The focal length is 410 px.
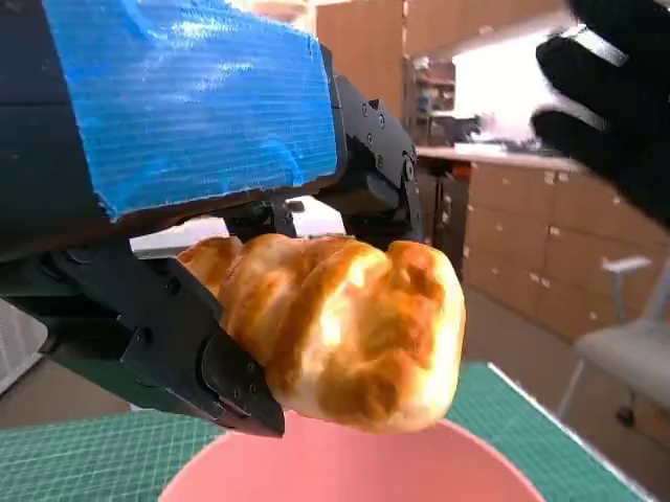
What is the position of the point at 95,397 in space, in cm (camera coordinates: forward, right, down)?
(152.6, -89.3, 54.2)

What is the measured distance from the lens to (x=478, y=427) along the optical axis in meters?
0.398

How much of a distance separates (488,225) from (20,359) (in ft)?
7.785

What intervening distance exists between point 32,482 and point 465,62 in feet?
11.531

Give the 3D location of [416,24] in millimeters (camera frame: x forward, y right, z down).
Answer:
(3121, 631, -1756)

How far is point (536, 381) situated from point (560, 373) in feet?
0.435

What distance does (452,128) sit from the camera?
3281 millimetres

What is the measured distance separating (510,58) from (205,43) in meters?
3.199

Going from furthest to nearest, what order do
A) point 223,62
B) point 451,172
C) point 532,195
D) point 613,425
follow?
1. point 451,172
2. point 532,195
3. point 613,425
4. point 223,62

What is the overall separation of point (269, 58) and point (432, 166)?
323.4 cm

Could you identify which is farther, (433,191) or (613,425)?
(433,191)

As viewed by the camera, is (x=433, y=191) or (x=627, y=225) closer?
(x=627, y=225)

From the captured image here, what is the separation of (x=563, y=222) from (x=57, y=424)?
2064 millimetres

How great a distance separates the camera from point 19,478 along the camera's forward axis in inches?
12.91

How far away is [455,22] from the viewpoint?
270.3cm

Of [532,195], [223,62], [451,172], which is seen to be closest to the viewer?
[223,62]

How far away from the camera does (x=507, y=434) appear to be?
0.389 meters

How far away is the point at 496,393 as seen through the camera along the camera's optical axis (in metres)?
0.452

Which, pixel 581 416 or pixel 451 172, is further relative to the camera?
pixel 451 172

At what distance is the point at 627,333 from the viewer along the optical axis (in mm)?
1167

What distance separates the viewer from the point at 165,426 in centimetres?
38.9

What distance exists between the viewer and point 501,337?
6.579 ft

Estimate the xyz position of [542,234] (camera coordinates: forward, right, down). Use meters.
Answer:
(2.041, 1.045, -0.094)
